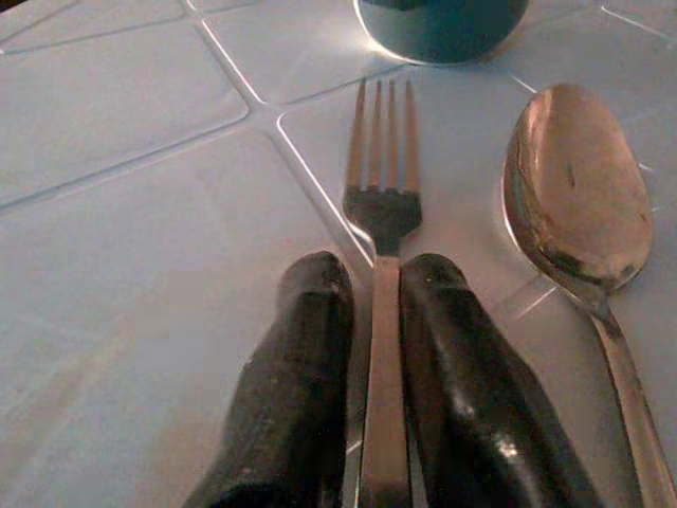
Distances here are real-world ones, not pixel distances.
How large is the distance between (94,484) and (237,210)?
73 mm

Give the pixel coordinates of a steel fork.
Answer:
(383, 215)

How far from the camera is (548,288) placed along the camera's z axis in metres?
0.116

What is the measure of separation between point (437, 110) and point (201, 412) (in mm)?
127

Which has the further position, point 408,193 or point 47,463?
point 408,193

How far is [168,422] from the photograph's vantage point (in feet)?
0.300

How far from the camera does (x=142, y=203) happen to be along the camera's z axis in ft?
0.411

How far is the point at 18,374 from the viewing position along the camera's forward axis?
96 mm

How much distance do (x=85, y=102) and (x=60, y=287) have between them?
0.078m

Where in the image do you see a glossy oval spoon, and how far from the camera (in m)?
[577, 185], 0.116 m

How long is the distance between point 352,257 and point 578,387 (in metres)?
0.063

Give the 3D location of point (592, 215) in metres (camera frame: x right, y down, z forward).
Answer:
(0.067, -0.009, 0.113)

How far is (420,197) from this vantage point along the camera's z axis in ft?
0.424

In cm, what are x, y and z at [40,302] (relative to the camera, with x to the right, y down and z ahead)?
(-7.6, 1.3, 10.6)

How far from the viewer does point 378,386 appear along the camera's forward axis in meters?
0.081

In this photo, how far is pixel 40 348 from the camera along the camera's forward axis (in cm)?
10.0

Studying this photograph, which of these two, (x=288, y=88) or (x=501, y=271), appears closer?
(x=501, y=271)

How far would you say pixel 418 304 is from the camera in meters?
0.076

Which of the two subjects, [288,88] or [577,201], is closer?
[577,201]
